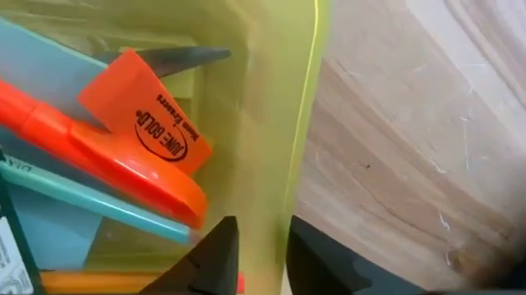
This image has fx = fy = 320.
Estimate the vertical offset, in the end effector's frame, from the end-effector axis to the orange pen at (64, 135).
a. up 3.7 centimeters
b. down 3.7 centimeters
a

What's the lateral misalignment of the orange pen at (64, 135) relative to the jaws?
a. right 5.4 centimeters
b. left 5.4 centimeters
b

